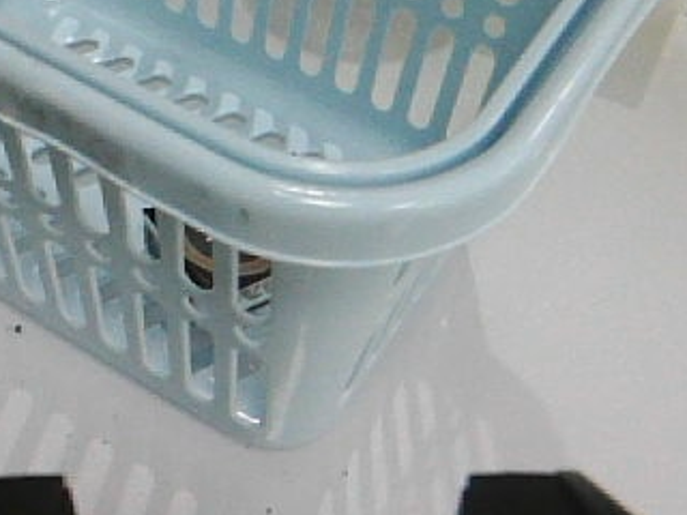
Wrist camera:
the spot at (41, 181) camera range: 33.5 centimetres
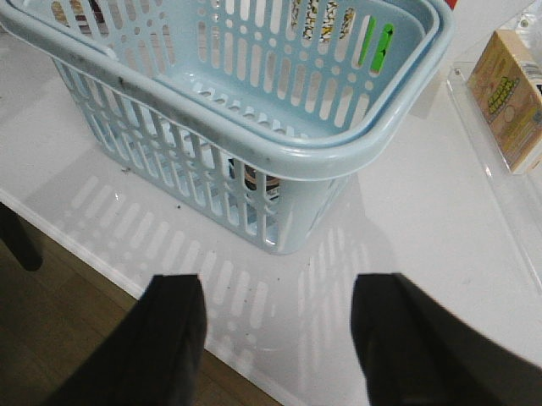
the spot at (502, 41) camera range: 48.3 centimetres
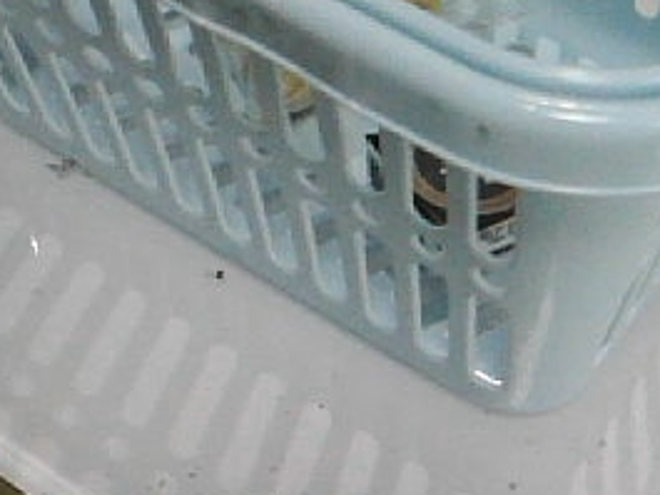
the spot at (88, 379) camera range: 40.6 centimetres
